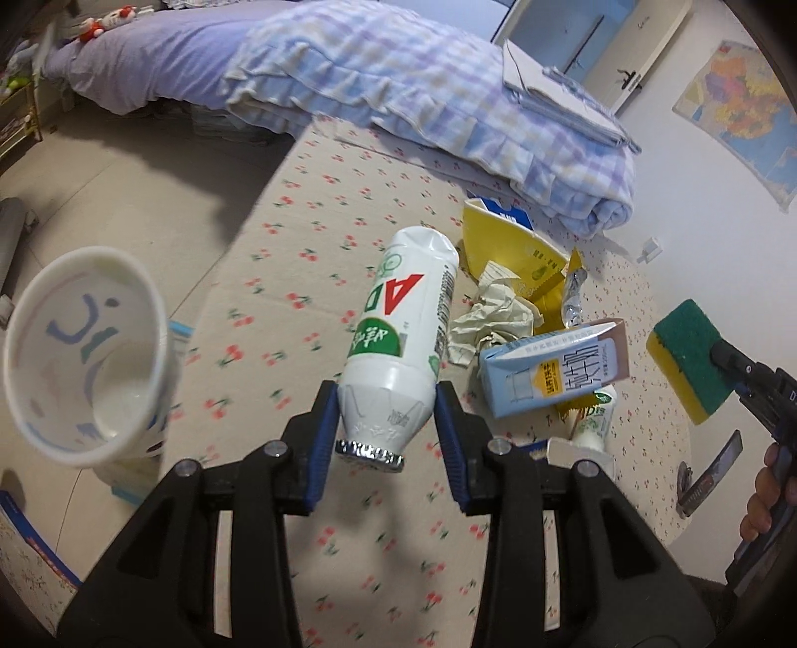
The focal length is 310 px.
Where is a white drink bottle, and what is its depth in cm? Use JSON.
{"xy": [403, 329], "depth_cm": 11.6}
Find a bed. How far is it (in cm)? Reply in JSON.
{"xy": [378, 75], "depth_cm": 32.9}
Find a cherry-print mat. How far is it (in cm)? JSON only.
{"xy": [309, 210], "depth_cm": 27.2}
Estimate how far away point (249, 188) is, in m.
0.67
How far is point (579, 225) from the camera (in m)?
0.41
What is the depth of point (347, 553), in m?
0.15
